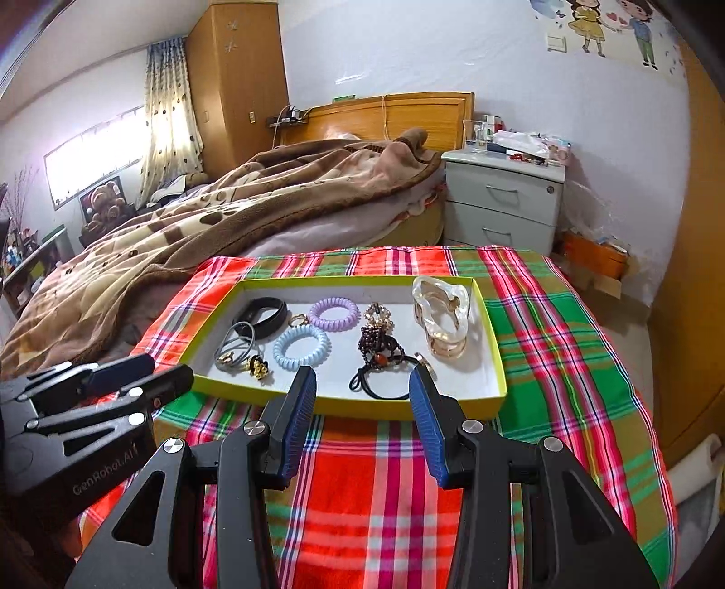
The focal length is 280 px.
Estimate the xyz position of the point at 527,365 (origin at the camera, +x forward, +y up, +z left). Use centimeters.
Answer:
(21.6, -5.5, -15.2)

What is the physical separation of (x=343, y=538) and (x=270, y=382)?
14.8 cm

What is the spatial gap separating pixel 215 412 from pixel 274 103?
222.0cm

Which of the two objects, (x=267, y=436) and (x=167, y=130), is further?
(x=167, y=130)

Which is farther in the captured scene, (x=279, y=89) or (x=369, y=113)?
(x=279, y=89)

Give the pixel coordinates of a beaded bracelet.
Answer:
[379, 342]

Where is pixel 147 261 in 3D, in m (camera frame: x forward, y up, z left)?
(0.579, 0.115, 0.567)

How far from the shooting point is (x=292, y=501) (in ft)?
0.493

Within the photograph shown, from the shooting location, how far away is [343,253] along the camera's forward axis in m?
0.412

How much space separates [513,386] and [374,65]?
1743 millimetres

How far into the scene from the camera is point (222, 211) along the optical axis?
79.0 cm

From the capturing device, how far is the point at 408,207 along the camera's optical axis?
2.723ft

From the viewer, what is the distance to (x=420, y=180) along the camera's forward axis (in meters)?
0.742

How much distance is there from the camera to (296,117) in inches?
61.48

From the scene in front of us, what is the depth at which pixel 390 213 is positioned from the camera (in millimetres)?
739

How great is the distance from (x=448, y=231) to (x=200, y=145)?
2.297m

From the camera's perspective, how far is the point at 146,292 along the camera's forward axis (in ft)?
1.402

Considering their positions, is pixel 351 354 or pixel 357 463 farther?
pixel 351 354
